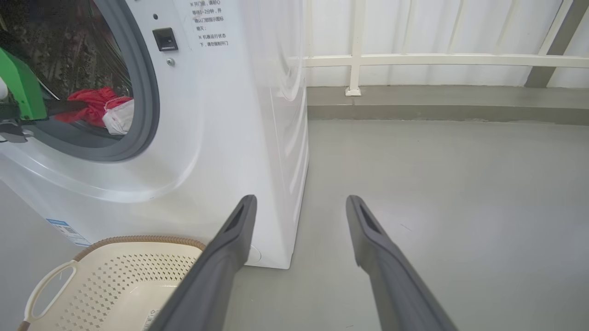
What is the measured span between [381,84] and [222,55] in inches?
42.21

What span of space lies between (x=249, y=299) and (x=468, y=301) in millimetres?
424

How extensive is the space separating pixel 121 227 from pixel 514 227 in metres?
0.89

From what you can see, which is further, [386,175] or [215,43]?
[386,175]

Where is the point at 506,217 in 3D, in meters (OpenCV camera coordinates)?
(0.532, 0.137, 0.532)

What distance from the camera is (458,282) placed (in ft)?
1.42

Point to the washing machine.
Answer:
(220, 115)

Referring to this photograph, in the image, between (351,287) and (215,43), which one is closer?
(215,43)

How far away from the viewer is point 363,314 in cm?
41.0

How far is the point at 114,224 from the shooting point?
0.45 m

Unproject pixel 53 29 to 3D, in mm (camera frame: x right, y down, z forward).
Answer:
(-491, -275, 428)

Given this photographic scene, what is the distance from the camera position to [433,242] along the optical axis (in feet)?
1.66

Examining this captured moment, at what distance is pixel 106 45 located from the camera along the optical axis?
0.55 metres

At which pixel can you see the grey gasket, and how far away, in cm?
[150, 91], 26.8 cm

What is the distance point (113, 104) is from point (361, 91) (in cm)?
99.5

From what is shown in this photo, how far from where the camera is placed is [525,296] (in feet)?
1.29

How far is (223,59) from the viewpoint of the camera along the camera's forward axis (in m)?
0.21

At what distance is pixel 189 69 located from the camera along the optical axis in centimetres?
24.3
